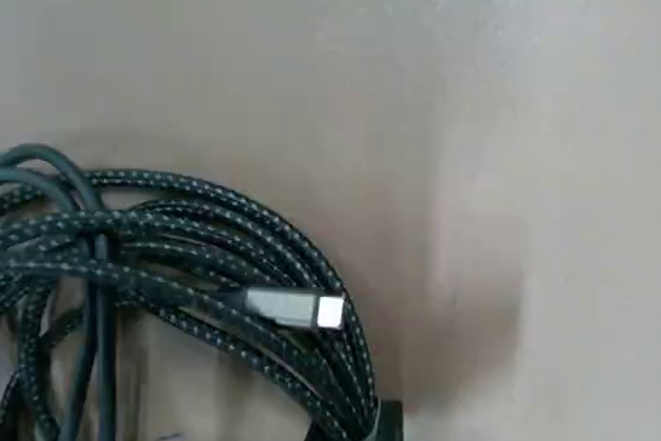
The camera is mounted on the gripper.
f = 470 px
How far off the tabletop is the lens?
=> 14.0 cm.
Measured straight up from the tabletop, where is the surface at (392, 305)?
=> 0.0 cm.
